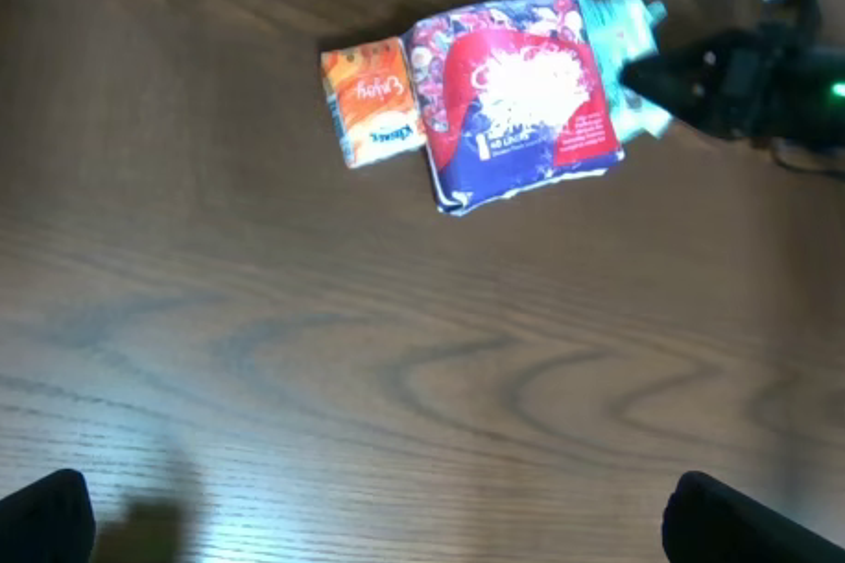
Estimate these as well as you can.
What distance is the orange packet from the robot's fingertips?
344 mm
